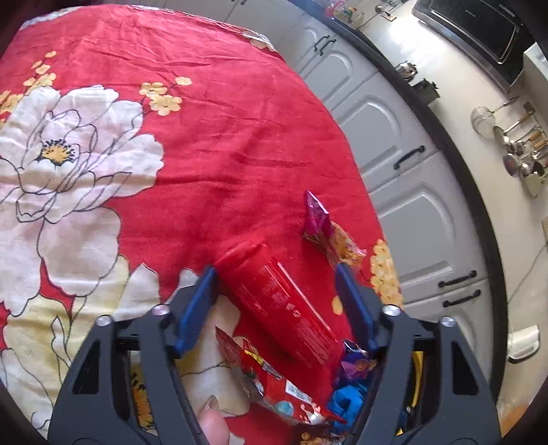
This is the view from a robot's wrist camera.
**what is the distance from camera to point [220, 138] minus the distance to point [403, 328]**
Approximately 9.3 cm.

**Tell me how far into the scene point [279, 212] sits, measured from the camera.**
About 16.0 cm from the camera.

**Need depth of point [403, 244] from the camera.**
About 56.8 cm.

